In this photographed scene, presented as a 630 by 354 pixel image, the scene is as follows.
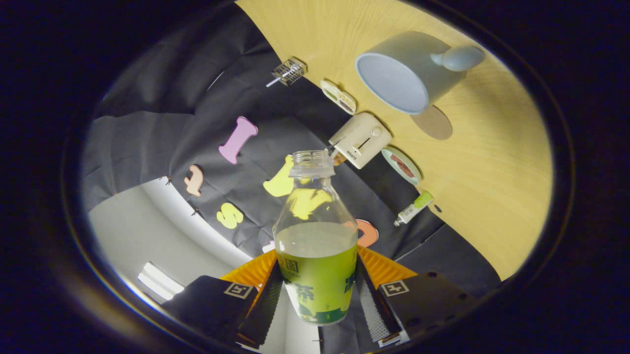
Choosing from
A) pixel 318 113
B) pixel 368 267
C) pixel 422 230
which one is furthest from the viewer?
pixel 422 230

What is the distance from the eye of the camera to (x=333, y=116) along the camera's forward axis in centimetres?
68.2

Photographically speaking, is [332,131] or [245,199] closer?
[332,131]

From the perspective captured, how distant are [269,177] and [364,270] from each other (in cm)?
82.5

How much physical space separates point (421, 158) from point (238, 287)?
553mm

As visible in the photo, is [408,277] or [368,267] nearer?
[408,277]

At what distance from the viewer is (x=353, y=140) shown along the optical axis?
42.2 cm

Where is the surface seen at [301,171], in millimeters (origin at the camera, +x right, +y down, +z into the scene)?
(-11, -6, 99)

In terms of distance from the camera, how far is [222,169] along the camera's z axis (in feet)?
2.779

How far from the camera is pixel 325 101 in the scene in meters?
0.655

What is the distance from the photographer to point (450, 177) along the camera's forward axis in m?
0.343

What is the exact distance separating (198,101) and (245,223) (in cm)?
102.0

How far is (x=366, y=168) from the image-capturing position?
2.526ft

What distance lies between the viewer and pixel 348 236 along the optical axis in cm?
9.5

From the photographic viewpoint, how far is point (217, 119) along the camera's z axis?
74.4 centimetres

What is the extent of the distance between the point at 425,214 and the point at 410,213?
392 mm

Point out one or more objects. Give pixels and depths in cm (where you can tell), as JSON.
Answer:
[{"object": "cup", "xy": [408, 73]}, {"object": "table", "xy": [492, 187]}, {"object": "small tray", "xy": [338, 97]}, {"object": "bottle", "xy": [316, 236], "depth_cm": 9.0}, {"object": "coaster", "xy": [435, 123], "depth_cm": 23.3}, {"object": "small dish", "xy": [402, 165]}]

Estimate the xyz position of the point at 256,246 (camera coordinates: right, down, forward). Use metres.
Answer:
(-0.440, 0.531, 0.959)
